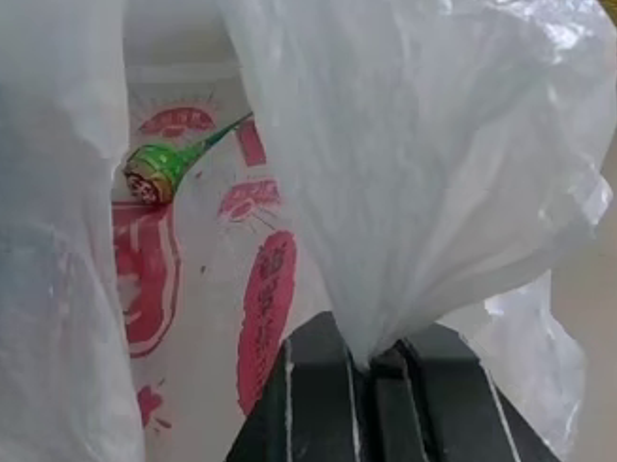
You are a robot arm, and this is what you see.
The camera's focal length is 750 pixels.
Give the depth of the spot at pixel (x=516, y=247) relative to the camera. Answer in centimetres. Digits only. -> 8.5
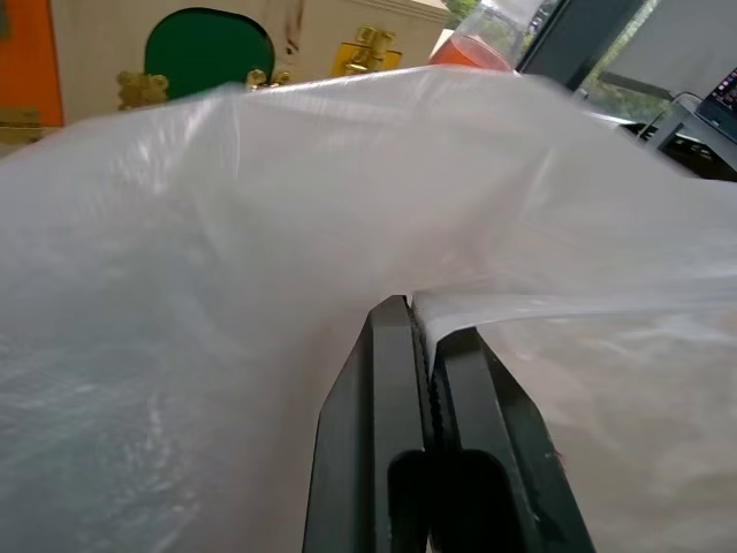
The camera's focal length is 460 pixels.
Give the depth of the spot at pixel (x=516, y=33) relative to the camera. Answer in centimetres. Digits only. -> 45.1
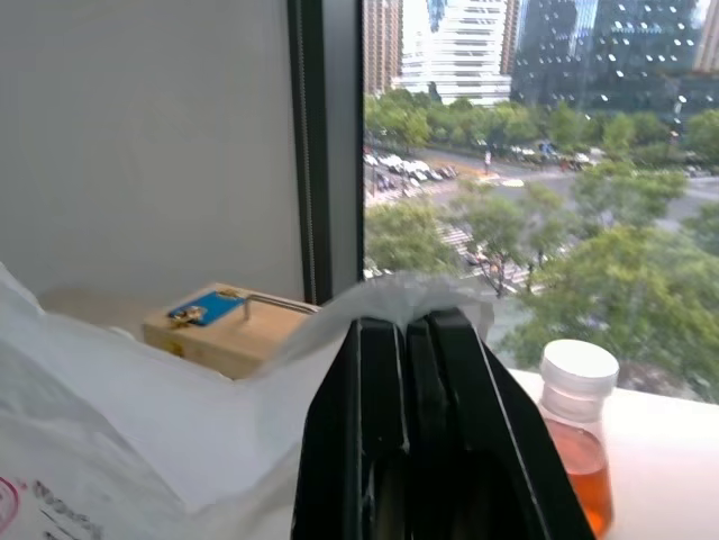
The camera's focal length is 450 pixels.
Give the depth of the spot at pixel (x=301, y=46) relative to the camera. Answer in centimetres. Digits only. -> 71.4
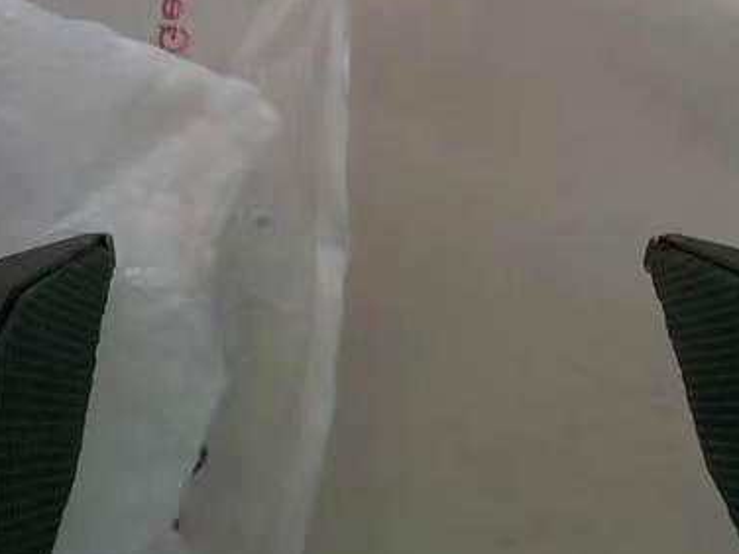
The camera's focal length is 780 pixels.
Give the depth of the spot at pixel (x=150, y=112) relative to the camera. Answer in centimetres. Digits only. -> 10.9
